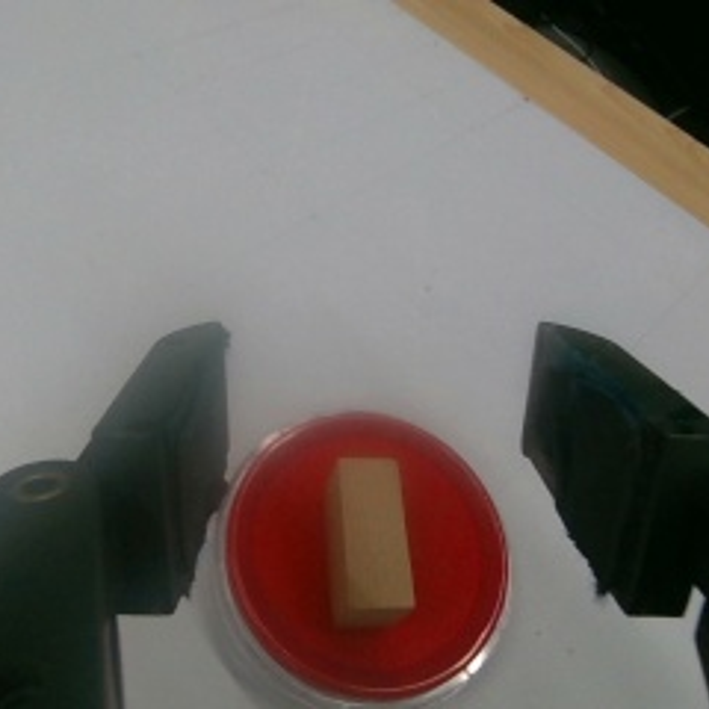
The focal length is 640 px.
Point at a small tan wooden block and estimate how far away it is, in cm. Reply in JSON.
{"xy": [370, 539], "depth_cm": 14.7}
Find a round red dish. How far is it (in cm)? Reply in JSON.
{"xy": [279, 550], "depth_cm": 16.5}
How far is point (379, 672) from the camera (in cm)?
15.3
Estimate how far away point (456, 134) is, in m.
0.299
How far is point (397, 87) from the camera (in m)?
0.311
